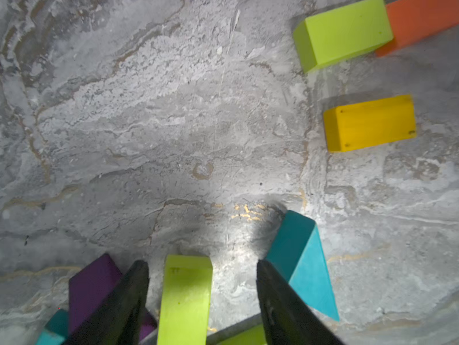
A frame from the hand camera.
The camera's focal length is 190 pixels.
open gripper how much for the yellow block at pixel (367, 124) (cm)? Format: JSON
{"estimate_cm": 2.8}

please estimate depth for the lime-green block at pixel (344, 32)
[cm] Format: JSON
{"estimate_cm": 12.9}

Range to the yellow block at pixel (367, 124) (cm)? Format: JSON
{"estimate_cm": 13.0}

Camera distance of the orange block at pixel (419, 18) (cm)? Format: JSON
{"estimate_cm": 13.5}

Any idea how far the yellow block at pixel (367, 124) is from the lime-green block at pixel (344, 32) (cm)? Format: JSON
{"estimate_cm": 5.9}

